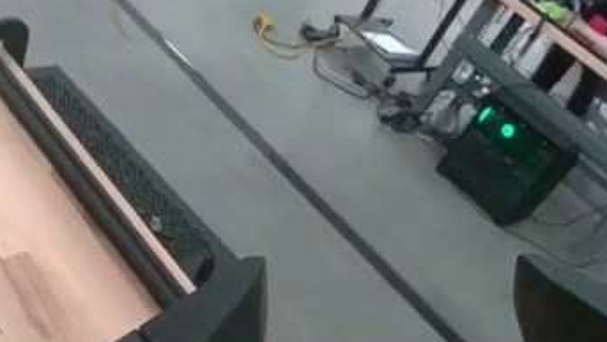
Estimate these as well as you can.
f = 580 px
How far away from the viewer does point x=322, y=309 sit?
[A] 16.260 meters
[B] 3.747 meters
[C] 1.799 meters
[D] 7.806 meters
C
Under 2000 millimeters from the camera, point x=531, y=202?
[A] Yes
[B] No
B
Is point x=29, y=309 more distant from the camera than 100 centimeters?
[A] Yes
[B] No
B
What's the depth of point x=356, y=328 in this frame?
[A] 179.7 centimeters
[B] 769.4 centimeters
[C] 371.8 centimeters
A
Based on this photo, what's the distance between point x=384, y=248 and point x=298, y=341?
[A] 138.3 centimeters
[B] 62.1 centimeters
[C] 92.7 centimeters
B
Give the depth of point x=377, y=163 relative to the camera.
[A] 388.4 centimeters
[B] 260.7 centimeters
B
